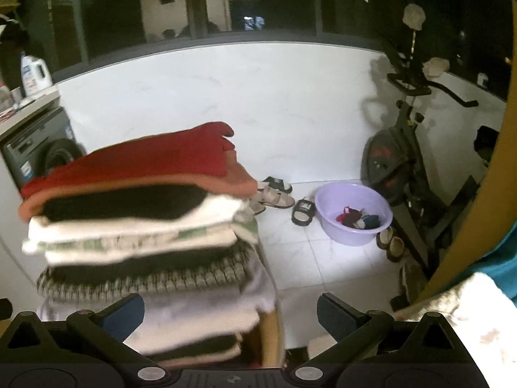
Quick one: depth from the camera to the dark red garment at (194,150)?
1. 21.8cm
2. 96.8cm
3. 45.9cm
3
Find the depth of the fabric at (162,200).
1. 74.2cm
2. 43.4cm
2
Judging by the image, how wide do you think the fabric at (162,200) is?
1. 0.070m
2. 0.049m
2
